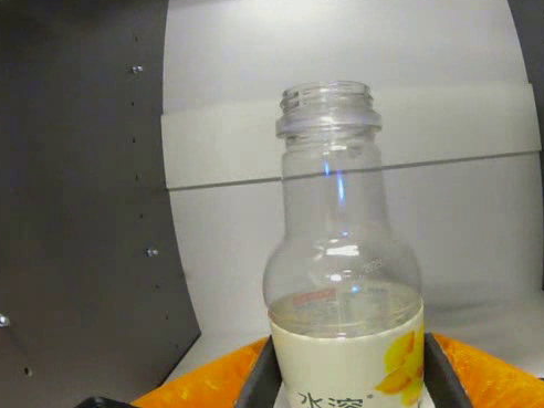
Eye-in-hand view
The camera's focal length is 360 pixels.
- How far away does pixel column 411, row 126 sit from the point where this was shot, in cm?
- 26.1 centimeters
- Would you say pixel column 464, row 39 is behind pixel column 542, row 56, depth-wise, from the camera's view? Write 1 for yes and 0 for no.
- 1
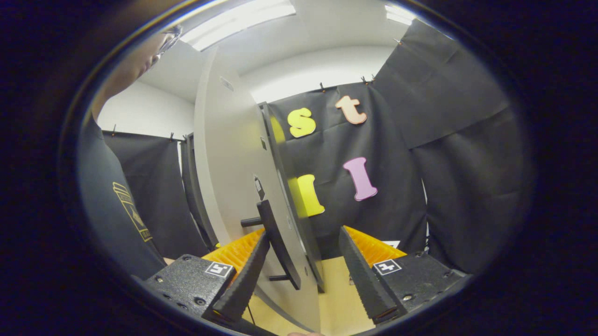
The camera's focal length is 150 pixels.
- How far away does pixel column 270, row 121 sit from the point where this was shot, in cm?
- 47.2 centimeters
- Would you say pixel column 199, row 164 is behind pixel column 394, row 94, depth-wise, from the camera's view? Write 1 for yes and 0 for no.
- 0
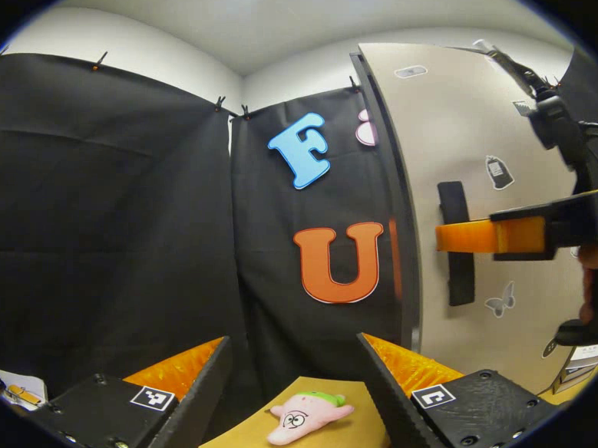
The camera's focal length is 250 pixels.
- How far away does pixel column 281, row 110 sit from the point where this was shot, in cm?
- 95.8 centimeters
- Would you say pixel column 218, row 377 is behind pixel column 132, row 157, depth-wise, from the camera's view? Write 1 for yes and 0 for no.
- 0
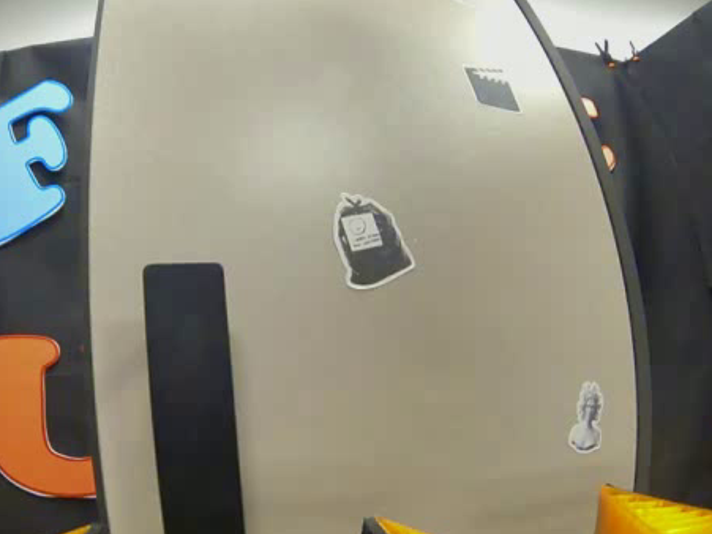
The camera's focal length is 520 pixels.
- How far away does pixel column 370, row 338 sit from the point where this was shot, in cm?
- 25.3 centimeters
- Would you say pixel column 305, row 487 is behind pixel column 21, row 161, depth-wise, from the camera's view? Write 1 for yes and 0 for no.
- 0
